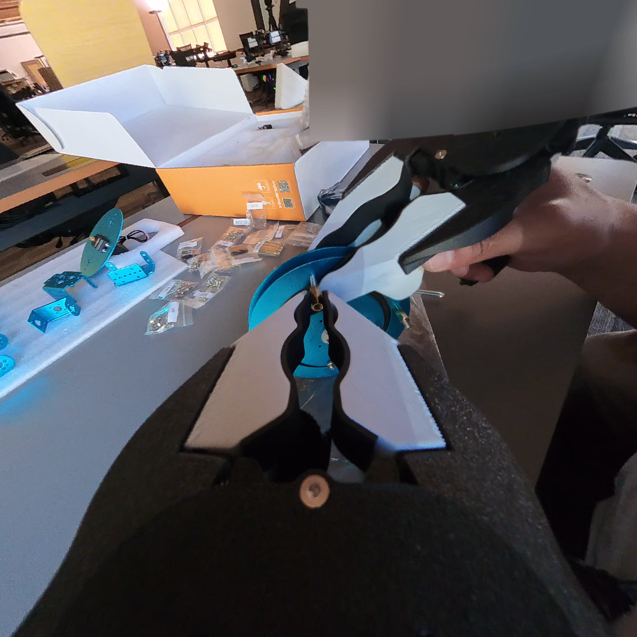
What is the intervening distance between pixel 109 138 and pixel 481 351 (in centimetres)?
66.3

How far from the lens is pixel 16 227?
35.70 inches

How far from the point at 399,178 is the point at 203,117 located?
28.31 inches

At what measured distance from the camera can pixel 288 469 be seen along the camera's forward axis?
19.1 centimetres

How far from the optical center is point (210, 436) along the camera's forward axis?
65 mm

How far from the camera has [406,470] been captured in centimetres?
6.0

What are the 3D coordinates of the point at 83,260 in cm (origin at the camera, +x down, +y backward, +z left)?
(-9.5, -44.2, 38.9)

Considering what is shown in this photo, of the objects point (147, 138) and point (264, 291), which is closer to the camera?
point (264, 291)

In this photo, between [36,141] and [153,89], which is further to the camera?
[36,141]

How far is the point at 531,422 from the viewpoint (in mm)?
191

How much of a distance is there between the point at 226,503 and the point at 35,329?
469 mm

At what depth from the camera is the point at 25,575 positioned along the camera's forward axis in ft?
0.59

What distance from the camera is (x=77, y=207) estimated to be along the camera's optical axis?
990 mm

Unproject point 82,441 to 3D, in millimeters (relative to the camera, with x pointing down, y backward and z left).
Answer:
(110, -240, 212)

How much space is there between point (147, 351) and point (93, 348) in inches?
3.05

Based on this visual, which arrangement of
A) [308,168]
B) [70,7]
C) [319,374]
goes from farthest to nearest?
[70,7] → [308,168] → [319,374]

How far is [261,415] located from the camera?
0.231ft

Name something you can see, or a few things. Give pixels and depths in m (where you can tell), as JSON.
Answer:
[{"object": "blue disc assembly", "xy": [275, 292], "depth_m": 0.166}, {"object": "orange box", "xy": [224, 189], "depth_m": 0.444}, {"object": "small brass standoff", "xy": [314, 287]}]
